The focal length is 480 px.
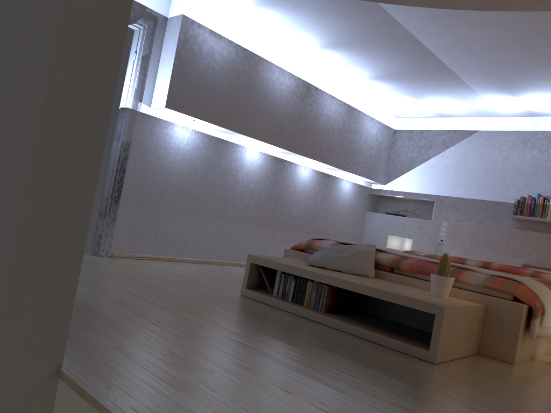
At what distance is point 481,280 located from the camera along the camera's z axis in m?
3.09

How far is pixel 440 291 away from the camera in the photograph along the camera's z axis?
9.48ft

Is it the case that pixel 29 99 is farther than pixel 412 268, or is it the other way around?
pixel 412 268

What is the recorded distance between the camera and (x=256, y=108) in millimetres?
4936

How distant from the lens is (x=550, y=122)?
18.5 ft

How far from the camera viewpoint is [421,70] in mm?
4929

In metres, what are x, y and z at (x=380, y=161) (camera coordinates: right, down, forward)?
(1.49, -0.64, 6.81)

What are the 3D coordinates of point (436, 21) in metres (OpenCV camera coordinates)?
(1.29, -1.48, 3.82)

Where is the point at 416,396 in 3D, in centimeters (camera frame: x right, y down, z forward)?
(56, 76, 191)

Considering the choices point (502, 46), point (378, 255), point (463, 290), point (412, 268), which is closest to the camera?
point (463, 290)

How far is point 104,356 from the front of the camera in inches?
67.2

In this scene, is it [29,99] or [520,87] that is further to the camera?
[520,87]

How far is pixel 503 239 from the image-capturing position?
5.71 meters

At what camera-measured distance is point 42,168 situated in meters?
1.42

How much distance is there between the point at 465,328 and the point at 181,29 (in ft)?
10.8

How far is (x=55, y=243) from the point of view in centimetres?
148

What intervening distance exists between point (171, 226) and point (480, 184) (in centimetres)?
394

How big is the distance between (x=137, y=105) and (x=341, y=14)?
6.27ft

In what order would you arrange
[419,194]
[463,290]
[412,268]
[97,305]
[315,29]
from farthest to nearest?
1. [419,194]
2. [315,29]
3. [412,268]
4. [463,290]
5. [97,305]

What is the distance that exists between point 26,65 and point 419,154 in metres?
5.89

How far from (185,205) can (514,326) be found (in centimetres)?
305

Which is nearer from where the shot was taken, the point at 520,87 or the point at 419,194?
the point at 520,87

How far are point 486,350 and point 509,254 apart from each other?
3105mm
